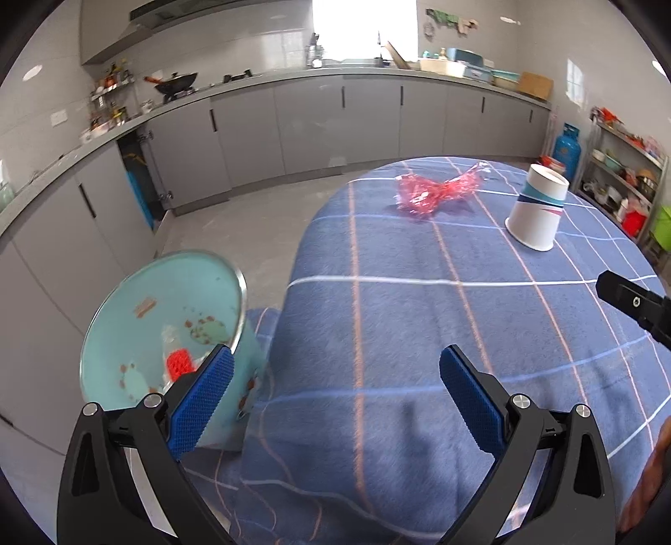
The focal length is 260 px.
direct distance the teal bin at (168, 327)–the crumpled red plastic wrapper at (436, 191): 39.0 cm
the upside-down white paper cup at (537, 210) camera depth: 21.5 cm
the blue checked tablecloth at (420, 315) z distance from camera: 18.1 cm
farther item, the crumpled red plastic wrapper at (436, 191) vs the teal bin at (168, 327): the teal bin
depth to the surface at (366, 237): 24.5 cm
